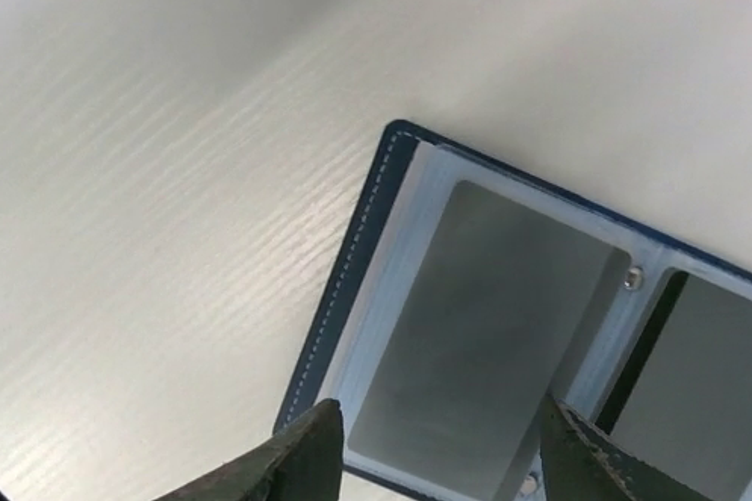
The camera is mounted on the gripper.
Q: Is the gripper going to be short of the silvery-grey credit card @ (480, 341) even after moving 7 centimetres in the direction it points? Return a boolean.
A: false
Q: Is the card holder @ (427, 188) still farther away than 10 centimetres along the line the tool tip is pointing? Return a boolean.
A: false
Q: Need to know: does aligning with the silvery-grey credit card @ (480, 341) require a leftward move of the jaws? Return a boolean.
A: false
